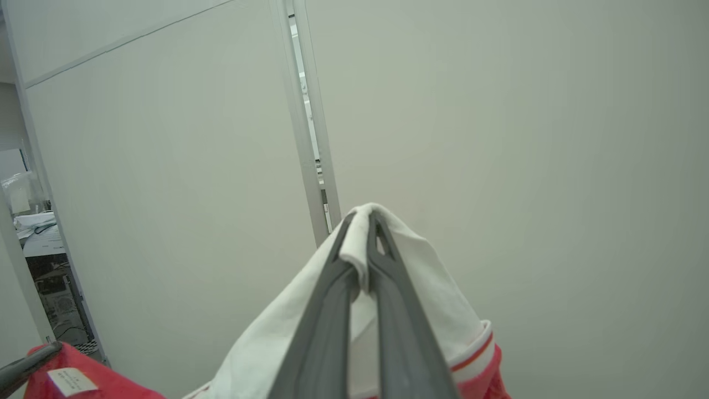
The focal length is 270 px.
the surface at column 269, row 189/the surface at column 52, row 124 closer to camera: surface at column 269, row 189
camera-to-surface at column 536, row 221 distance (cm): 60.5
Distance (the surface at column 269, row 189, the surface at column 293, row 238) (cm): 14.6
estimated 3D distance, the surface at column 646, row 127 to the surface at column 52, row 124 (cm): 165.3
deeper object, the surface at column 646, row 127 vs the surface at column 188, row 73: surface at column 188, row 73
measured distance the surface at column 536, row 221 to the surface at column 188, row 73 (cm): 95.3
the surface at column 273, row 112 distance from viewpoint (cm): 69.8
